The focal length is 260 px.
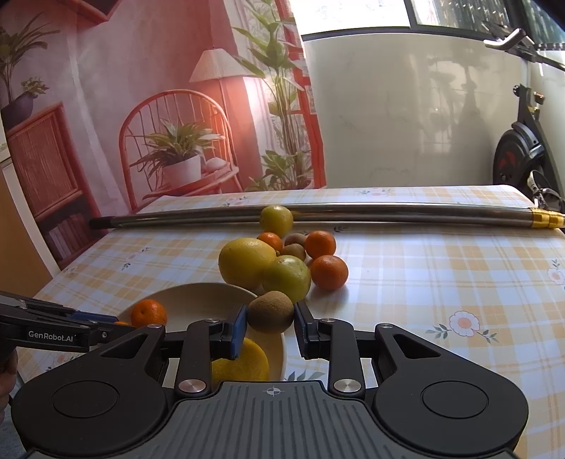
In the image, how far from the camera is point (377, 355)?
0.265 feet

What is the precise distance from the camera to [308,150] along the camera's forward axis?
3.839ft

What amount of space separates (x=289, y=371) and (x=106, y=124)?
0.81 metres

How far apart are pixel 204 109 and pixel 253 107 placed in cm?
21.3

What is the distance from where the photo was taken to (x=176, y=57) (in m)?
0.67

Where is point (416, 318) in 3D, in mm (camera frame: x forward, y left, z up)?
(202, -129, -63)

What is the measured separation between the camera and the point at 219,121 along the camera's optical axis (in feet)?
2.83

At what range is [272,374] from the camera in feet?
0.55

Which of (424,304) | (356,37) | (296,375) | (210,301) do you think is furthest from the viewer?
(356,37)

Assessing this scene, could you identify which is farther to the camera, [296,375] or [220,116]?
[220,116]

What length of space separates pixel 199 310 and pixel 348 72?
134.6 centimetres

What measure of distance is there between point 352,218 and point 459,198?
22.0 centimetres

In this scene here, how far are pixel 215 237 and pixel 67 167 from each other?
0.57 m

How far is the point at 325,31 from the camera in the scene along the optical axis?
1098mm

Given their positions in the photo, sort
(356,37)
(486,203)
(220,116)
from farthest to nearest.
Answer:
1. (356,37)
2. (220,116)
3. (486,203)

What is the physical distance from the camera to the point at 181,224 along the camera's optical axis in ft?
1.58

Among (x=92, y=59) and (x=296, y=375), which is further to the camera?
(x=92, y=59)

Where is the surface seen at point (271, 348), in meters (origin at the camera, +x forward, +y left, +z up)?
(0.196, -0.001, -0.079)

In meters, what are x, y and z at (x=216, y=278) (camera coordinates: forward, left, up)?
(0.321, 0.067, -0.038)

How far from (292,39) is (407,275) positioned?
3.883ft

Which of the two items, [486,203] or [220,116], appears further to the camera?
[220,116]

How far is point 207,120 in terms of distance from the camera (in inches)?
32.75

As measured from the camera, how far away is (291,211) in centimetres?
39.0
